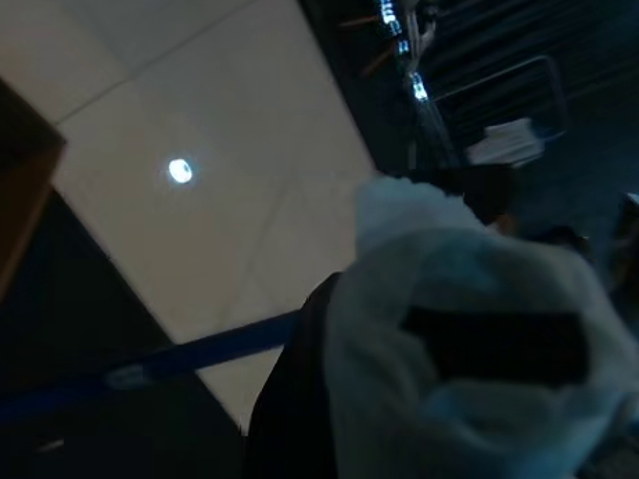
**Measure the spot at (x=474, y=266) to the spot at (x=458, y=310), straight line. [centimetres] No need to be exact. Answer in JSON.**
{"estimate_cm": 1}

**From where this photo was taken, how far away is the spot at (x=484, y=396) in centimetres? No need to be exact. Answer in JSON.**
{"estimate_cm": 10}

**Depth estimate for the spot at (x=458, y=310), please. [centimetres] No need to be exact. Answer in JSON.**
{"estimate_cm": 11}

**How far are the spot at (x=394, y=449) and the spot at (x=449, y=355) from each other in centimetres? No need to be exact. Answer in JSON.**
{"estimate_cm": 2}

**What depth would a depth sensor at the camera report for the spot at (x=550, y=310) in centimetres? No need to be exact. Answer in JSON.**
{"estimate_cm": 10}

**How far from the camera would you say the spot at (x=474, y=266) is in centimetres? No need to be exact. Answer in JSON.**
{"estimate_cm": 11}

